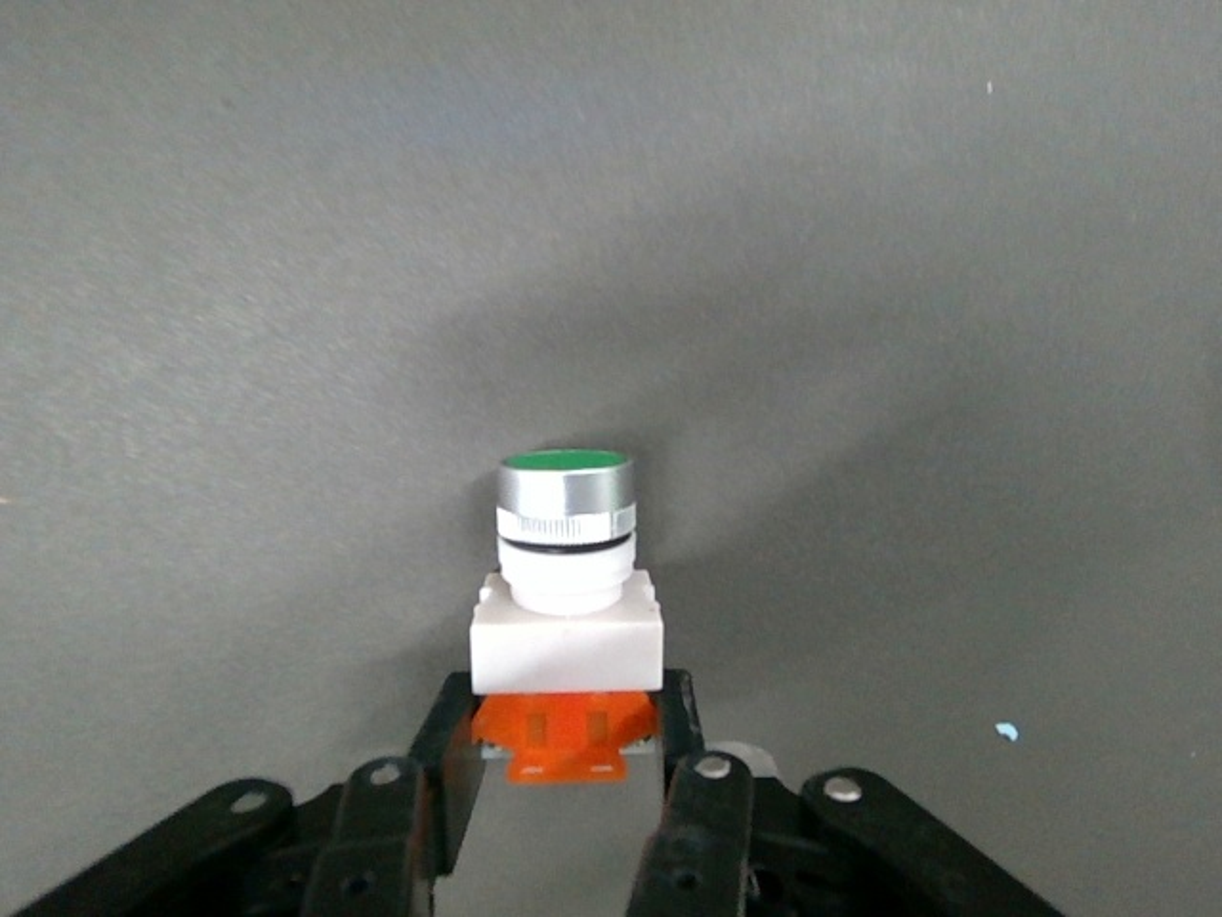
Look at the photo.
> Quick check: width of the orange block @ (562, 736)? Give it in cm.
1.7 centimeters.
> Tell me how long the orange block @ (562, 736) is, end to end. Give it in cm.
3.4 centimeters.
